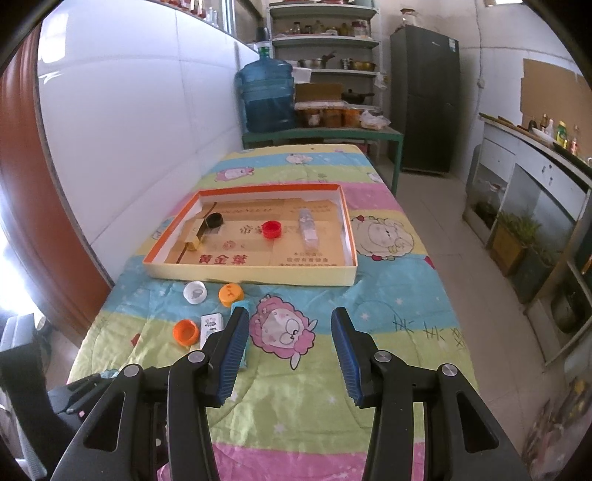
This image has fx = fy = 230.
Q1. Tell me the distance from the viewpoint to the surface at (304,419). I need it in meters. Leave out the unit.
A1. 0.159

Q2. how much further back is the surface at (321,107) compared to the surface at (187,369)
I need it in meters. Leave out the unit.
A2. 0.894

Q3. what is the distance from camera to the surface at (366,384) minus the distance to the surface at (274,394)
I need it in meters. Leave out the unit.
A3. -0.115

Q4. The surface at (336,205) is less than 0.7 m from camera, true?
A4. yes

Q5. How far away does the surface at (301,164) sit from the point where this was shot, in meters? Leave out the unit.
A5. 0.614

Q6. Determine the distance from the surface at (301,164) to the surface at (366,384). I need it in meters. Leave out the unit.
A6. 0.624

